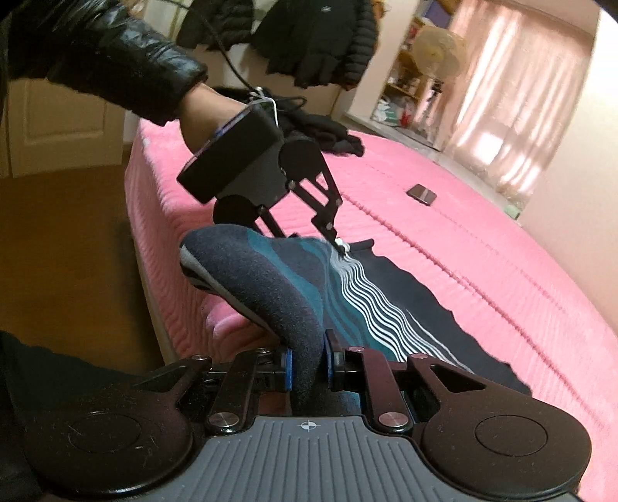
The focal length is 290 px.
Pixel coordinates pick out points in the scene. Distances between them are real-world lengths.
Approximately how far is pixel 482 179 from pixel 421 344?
2173 mm

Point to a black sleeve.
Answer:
[115,58]

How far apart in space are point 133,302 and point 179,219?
2.453ft

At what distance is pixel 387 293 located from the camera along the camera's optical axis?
1.282 feet

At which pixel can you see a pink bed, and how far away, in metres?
[502,251], 0.739 metres

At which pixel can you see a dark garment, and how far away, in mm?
[386,309], 364 mm

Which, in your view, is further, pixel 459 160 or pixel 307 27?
pixel 459 160

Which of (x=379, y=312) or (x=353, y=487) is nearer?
(x=353, y=487)

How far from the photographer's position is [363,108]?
205.1 cm

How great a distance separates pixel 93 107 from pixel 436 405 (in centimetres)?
206.9

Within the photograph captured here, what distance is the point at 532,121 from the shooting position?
149.8 centimetres

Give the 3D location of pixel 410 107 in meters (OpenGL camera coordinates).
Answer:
(0.890, 1.437, -2.206)

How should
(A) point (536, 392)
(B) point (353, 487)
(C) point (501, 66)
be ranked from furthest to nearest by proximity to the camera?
(C) point (501, 66) > (A) point (536, 392) > (B) point (353, 487)

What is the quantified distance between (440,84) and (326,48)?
129.7cm

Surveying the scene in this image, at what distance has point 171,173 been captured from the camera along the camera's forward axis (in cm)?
46.4

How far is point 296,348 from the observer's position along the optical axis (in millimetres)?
105

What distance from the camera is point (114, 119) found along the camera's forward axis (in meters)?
1.33

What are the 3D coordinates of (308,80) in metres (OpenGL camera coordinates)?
(-0.015, 1.009, -1.328)

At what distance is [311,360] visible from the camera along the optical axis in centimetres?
10.6

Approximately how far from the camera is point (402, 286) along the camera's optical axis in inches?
16.29
